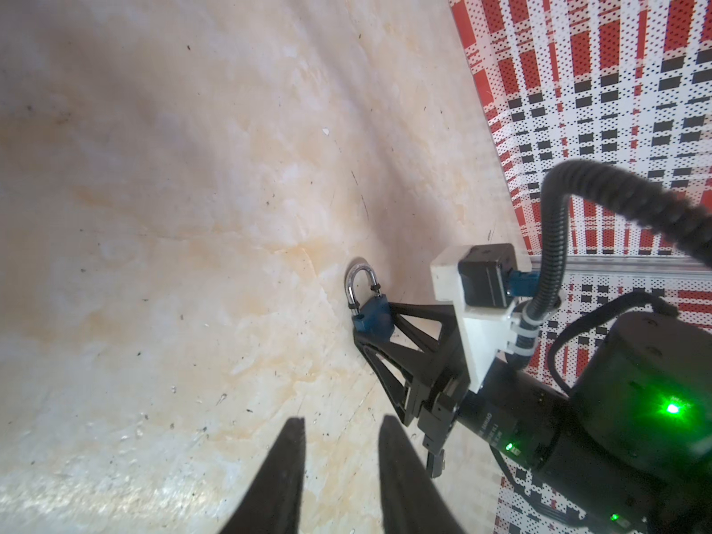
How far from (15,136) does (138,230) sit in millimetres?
54

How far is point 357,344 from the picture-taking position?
28.1 centimetres

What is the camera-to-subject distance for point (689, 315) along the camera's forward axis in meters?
0.718

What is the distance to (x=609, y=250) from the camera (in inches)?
31.94

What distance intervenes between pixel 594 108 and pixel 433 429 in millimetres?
605

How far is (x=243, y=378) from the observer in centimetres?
19.7

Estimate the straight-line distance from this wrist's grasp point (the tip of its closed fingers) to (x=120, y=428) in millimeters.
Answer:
126

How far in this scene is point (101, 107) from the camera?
13.5 centimetres

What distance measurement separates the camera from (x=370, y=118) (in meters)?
0.294

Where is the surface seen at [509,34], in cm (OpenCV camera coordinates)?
(24.2, -34.4, 48.6)

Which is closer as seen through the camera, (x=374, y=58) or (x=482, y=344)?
(x=482, y=344)

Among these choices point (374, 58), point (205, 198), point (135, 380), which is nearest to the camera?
point (135, 380)

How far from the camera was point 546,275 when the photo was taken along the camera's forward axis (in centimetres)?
15.6

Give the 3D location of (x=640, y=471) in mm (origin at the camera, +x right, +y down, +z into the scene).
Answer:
(160, 109, 179)

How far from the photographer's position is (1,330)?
0.114m

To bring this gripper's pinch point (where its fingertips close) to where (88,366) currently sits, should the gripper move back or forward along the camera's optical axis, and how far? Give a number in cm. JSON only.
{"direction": "forward", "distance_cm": 4.1}

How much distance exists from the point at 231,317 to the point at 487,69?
59.2cm

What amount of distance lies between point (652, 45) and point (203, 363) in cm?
66.6

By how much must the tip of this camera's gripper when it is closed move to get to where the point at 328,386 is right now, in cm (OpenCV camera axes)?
(-1.8, 4.7, 16.6)

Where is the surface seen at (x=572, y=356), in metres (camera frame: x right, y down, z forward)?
(0.552, 0.214, 0.798)

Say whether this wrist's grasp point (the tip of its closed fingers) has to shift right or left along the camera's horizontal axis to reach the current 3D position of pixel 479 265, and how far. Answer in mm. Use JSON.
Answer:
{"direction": "right", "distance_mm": 79}

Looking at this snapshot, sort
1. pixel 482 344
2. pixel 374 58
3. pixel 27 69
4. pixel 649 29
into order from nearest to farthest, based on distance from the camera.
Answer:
pixel 27 69 < pixel 482 344 < pixel 374 58 < pixel 649 29

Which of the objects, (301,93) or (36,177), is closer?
(36,177)

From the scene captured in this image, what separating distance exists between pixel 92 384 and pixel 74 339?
0.022 m

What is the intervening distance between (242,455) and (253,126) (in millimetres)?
206

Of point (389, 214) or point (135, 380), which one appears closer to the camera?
point (135, 380)

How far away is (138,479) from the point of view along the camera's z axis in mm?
153
